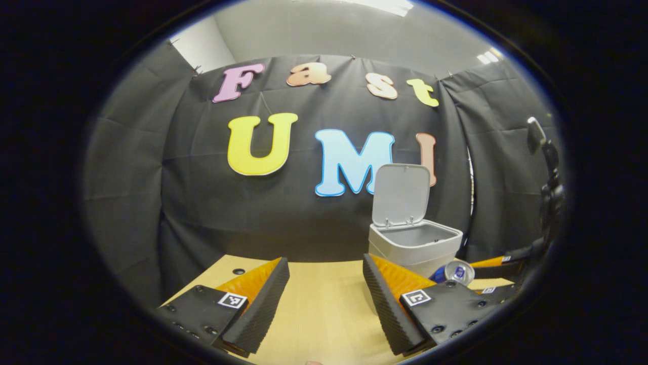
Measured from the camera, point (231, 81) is seventy centimetres away.
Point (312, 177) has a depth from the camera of seventy-four centimetres.
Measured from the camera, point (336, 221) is seventy-four centimetres away.
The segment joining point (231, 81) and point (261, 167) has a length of seventy-two centimetres.
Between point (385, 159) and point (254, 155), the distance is sixty-three centimetres.
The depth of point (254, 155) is seventy centimetres.
